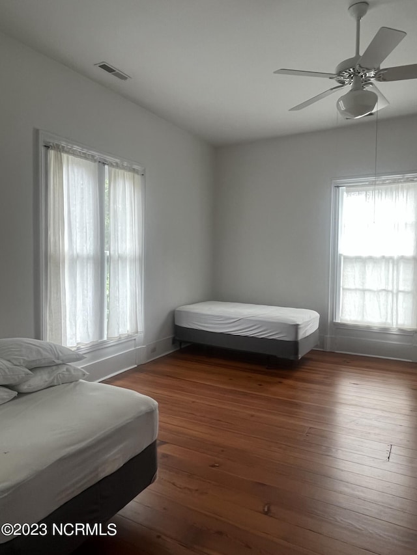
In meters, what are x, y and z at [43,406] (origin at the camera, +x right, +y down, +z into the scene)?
(-0.83, 0.66, 1.86)

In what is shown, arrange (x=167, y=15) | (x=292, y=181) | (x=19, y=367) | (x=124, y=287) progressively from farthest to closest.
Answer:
(x=292, y=181), (x=124, y=287), (x=167, y=15), (x=19, y=367)

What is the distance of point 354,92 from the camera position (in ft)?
8.59

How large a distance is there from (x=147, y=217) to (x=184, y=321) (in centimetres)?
147

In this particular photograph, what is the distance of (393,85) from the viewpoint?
373 centimetres

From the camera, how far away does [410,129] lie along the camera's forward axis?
462 cm

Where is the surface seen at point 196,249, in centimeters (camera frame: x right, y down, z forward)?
(-18, -42, 558)

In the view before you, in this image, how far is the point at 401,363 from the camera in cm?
467

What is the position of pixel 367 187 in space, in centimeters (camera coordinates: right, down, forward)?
(212, -120, 492)

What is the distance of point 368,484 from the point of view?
2.19m

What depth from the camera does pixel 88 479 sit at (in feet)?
5.06

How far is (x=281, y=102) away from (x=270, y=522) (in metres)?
4.00

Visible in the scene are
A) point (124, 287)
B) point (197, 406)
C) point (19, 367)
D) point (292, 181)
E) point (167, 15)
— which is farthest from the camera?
point (292, 181)

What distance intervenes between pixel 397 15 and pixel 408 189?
2.46 m

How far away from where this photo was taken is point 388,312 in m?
4.84

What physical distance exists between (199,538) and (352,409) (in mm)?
2010

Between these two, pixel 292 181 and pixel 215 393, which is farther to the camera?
pixel 292 181

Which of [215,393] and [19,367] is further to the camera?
[215,393]

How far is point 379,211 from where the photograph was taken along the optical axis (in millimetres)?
4840

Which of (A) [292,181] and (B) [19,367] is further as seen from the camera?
(A) [292,181]

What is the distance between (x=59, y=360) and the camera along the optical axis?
7.83ft

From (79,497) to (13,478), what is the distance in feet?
1.07

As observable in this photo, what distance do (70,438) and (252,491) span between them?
1.15 m
